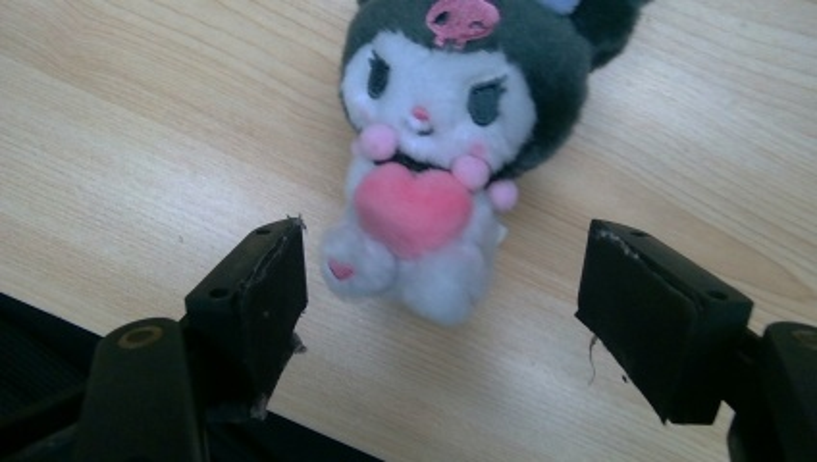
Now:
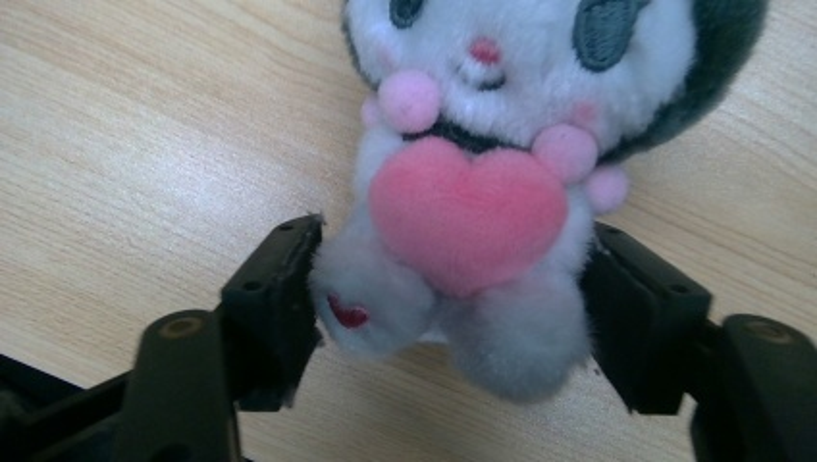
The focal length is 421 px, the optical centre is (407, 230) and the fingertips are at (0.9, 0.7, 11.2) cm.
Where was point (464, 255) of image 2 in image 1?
[408, 232]
